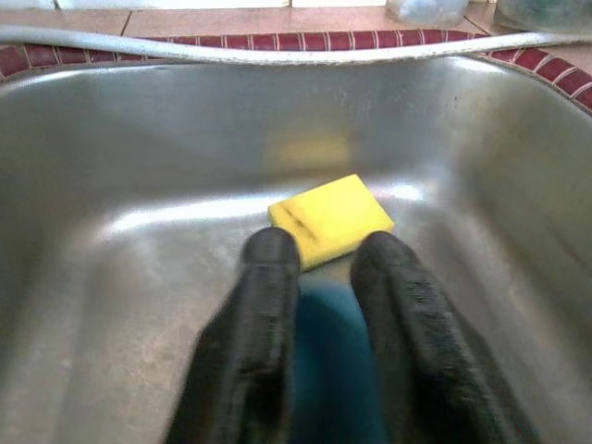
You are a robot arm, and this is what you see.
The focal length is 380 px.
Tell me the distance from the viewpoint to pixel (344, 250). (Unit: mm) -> Approximately 320 mm.
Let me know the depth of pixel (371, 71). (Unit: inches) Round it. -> Maybe 11 in.
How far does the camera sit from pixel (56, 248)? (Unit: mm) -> Somewhere near 285 mm.
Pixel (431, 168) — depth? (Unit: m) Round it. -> Looks like 0.35 m.
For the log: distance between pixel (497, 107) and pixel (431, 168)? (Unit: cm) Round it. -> About 8 cm.
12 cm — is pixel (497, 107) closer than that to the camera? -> no
